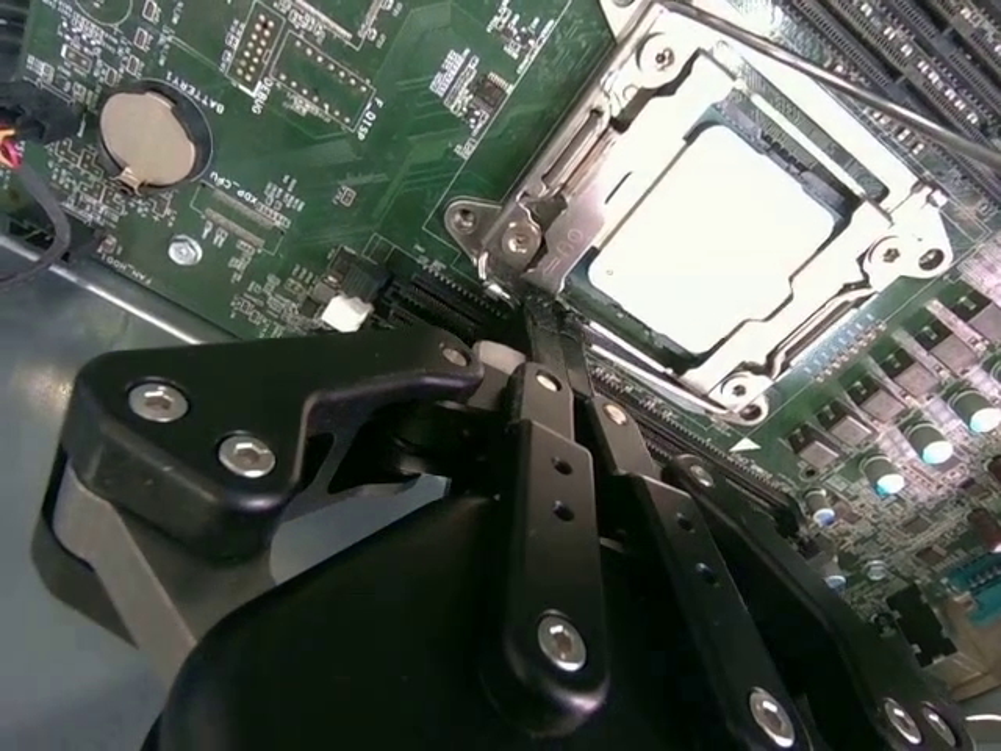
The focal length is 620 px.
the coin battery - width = 0.9 in
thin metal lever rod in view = yes
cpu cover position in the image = <873, 269>
